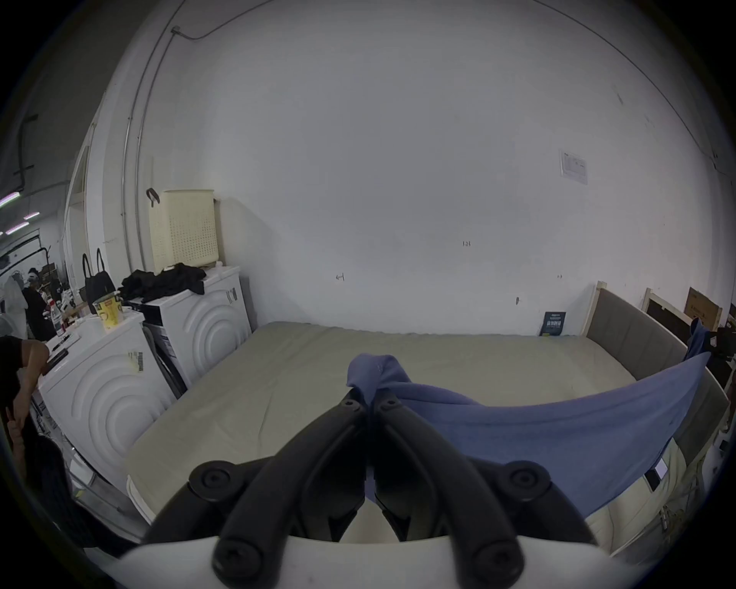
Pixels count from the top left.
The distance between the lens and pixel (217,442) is 457 mm.
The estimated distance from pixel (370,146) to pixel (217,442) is 1336 mm.
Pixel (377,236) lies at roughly 1049 mm from the camera.
